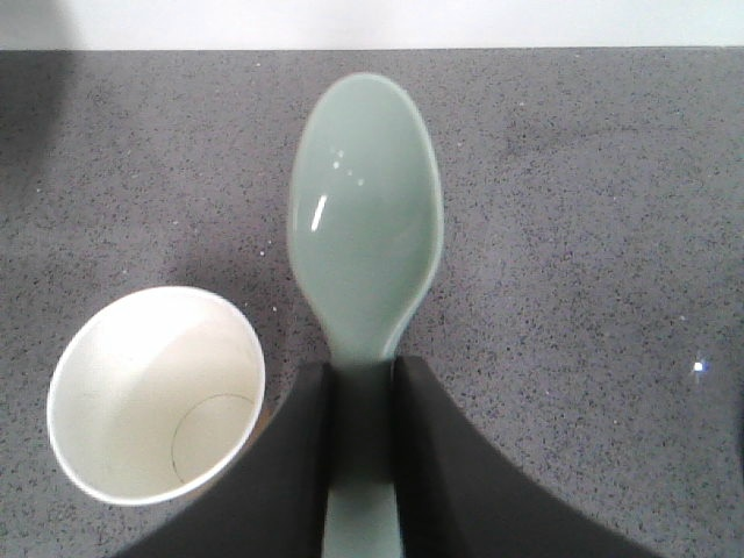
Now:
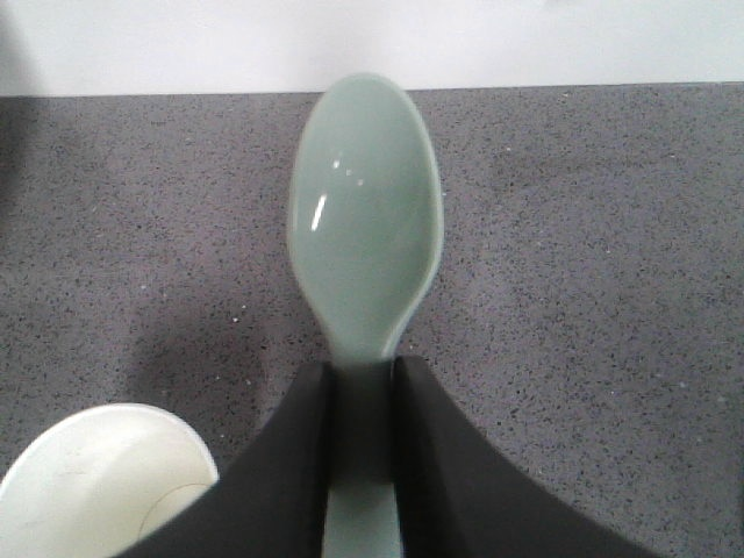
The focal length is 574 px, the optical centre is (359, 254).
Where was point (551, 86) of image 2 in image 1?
[563, 47]
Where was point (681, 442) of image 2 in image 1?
[680, 367]
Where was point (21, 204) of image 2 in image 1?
[60, 147]
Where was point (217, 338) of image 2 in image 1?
[246, 269]
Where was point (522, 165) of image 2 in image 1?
[534, 119]
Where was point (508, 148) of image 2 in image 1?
[521, 103]
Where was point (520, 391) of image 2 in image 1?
[528, 320]
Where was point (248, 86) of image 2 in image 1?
[273, 44]
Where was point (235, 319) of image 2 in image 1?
[261, 252]
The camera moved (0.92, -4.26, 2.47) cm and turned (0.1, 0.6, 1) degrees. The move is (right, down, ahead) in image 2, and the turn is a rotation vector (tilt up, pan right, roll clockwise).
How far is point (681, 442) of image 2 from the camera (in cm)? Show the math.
In image 1: (680, 367)
Lens distortion: small
With the camera's turn undone = (680, 367) rotated by (-0.1, -0.6, -1) degrees = (674, 362)
Shift in y = 362 - 442 = -80 px
Pixels from centre = 362 - 254 = 108 px
Depth = (focal length × move down - pixels from centre × move ahead) / shift = (574 × (-4.26) - 108 × 2.47) / (-80) = (-2445.24 - 266.76) / (-80) = -2712 / (-80) = 33.9 cm
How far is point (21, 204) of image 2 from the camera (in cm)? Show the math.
In image 1: (60, 147)
Lens distortion: small
With the camera's turn undone = (60, 147) rotated by (-0.1, -0.6, -1) degrees = (51, 153)
Shift in y = 153 - 204 = -51 px
Pixels from centre = 153 - 254 = -101 px
Depth = (focal length × move down - pixels from centre × move ahead) / shift = (574 × (-4.26) - (-101) × 2.47) / (-51) = (-2445.24 - (-249.47)) / (-51) = -2195.77 / (-51) = 43.1 cm
